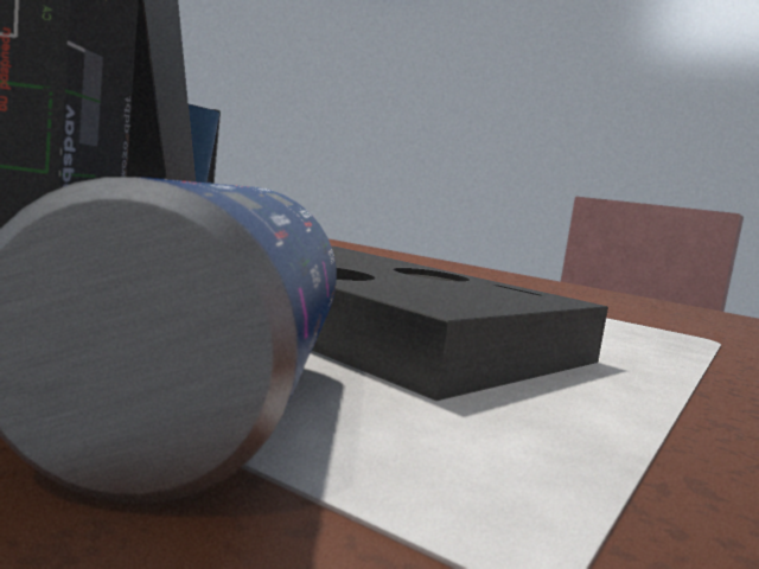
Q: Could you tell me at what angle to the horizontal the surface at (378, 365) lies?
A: ~90 degrees.
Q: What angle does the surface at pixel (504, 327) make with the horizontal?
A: ~90 degrees.
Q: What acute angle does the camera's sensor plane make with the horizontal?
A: ~82 degrees.
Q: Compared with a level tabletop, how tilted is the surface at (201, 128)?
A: ~84 degrees.
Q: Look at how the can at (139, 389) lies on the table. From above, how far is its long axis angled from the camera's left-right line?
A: ~90 degrees.
